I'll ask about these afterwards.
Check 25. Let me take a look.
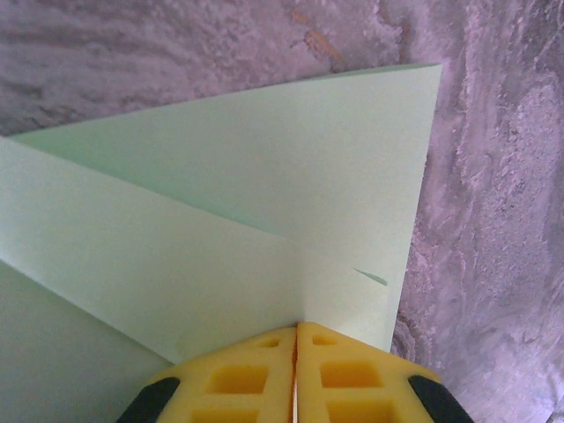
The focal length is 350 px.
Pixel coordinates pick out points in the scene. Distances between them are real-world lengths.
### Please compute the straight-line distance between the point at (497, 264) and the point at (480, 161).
It's about 6.8 cm.

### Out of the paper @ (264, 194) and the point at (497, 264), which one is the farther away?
The point at (497, 264) is the more distant one.

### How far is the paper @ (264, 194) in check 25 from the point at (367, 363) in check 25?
They're about 3.9 cm apart.

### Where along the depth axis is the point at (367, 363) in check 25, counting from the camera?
Estimated at 6.8 cm.

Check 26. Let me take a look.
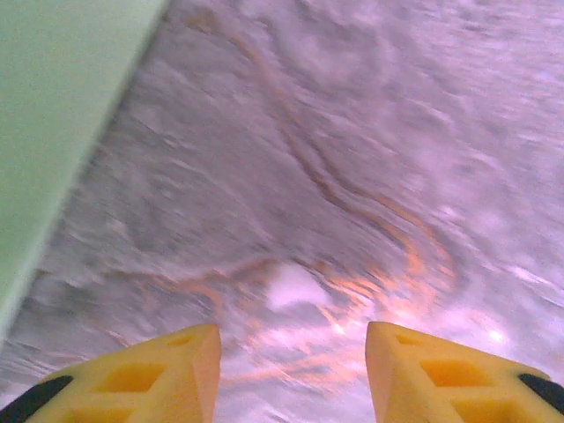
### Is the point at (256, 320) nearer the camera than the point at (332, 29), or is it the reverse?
The point at (332, 29) is in front.

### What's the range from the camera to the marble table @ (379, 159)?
About 11.0 cm.

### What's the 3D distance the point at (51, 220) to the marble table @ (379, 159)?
I get 11.5 cm.

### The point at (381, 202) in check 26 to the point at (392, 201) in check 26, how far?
I get 0.3 cm.

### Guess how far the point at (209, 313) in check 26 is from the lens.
Looks like 12.5 cm.

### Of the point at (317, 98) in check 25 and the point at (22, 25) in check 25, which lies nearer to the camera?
The point at (22, 25) in check 25 is in front.

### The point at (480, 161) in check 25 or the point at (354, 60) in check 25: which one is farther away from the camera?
That would be the point at (480, 161) in check 25.

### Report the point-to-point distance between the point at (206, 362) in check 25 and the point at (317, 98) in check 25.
Roughly 5.6 cm.

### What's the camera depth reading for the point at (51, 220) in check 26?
Close to 12.0 cm.

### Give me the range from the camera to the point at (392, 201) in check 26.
11.3 cm.

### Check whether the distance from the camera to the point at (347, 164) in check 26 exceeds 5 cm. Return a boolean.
true

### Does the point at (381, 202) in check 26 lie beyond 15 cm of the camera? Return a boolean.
false

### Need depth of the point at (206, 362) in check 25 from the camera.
The depth is 6.9 cm.

